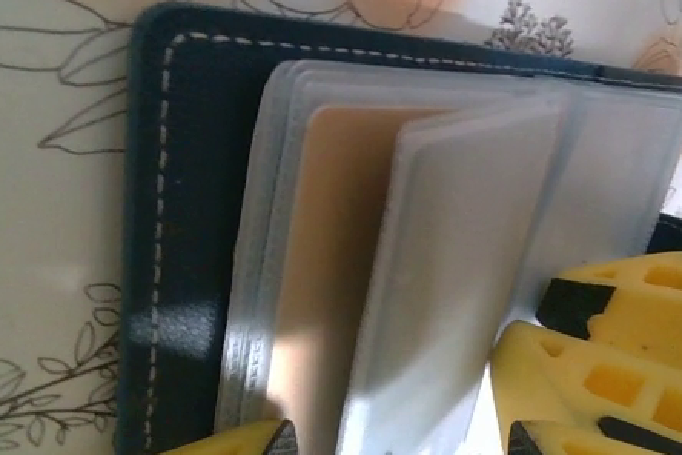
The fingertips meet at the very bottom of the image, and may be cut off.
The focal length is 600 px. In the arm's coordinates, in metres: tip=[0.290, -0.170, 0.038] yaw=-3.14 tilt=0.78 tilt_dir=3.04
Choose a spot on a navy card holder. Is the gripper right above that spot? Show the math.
Navy card holder: pixel (188, 243)
Where the gripper would land: (359, 411)
Offset right in the picture ~ -0.020 m
Offset up in the picture ~ 0.038 m
Picture right, in the arm's axes = (cos(yaw), sin(yaw)) = (cos(-3.14), sin(-3.14)) = (-1.000, -0.002)
Picture up, in the arm's axes = (-sin(yaw), cos(yaw)) = (0.002, -1.000)
Move = offset right * picture right + offset up * picture up = -0.020 * (-1.000, -0.002) + 0.038 * (0.002, -1.000) = (0.020, -0.038) m
New position = tip + move = (0.290, -0.170) + (0.020, -0.038) = (0.310, -0.208) m
Length of the move = sqrt(0.020**2 + (-0.038)**2) = 0.043 m
Lined up (within 0.02 m)? 0.043 >= 0.02, so no
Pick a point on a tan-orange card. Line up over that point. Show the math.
Tan-orange card: pixel (341, 243)
Where the gripper would land: (359, 411)
Offset right in the picture ~ 0.000 m
Offset up in the picture ~ 0.031 m
Picture right, in the arm's axes = (cos(yaw), sin(yaw)) = (cos(-3.14), sin(-3.14)) = (-1.000, -0.002)
Picture up, in the arm's axes = (-sin(yaw), cos(yaw)) = (0.002, -1.000)
Move = offset right * picture right + offset up * picture up = 0.000 * (-1.000, -0.002) + 0.031 * (0.002, -1.000) = (0.000, -0.031) m
New position = tip + move = (0.290, -0.170) + (0.000, -0.031) = (0.290, -0.201) m
Length of the move = sqrt(0.000**2 + (-0.031)**2) = 0.031 m
Already lined up (within 0.02 m)? 0.031 >= 0.02, so no
